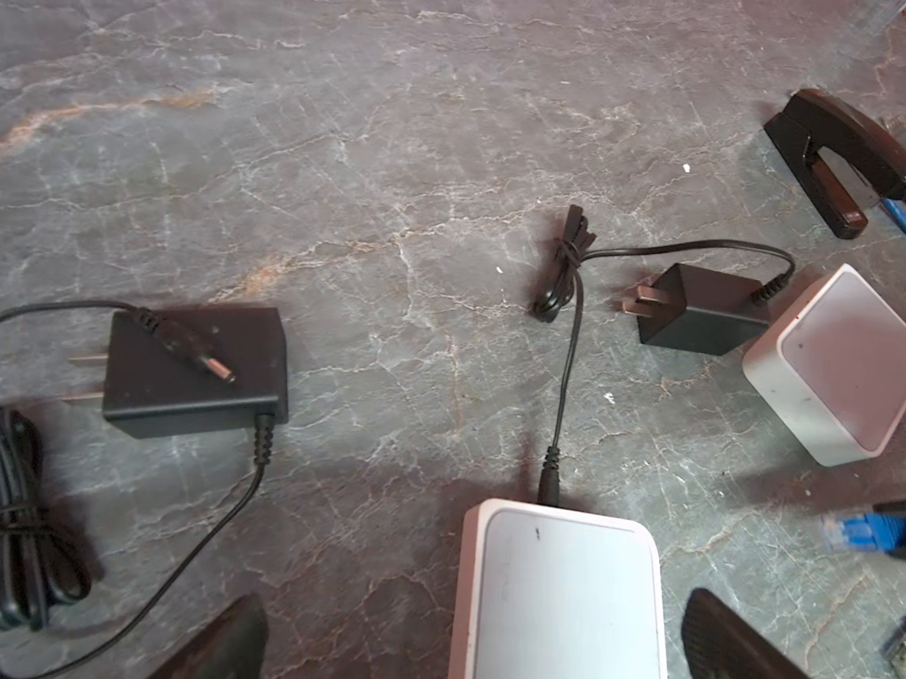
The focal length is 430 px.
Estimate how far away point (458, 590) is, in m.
0.15
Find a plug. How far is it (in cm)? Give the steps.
Position in the image: (698, 312)
Endpoints: (632, 298), (769, 322)
Size in the image = √((769 − 632)² + (322 − 298)²) = 139 px
Actual size ≈ 6.3 cm
Depth = focal length × actual size / size in the image = 430 × 6.3 / 139 = 19.5 cm
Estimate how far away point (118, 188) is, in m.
0.18
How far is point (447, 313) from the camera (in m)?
0.20
